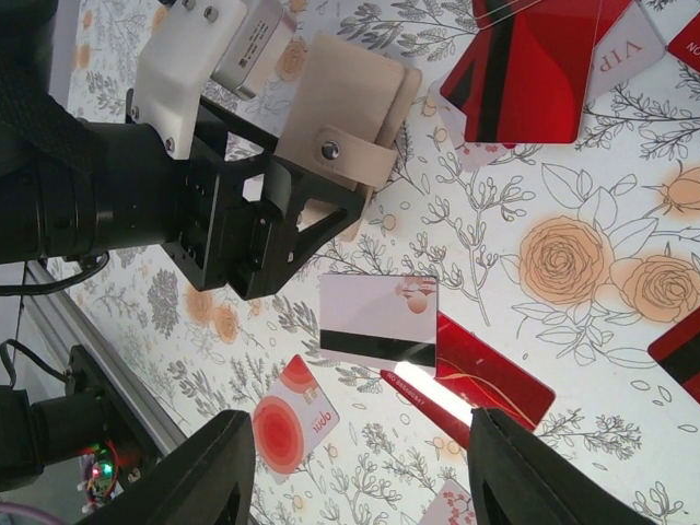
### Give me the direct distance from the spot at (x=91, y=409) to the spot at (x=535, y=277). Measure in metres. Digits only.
0.451

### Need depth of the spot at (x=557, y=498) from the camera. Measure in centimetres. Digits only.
5.7

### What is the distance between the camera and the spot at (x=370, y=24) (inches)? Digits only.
10.8

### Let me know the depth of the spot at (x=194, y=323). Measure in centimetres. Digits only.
40.1

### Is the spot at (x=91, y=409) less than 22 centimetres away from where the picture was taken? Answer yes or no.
No

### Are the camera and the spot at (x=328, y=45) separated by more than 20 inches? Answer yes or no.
No

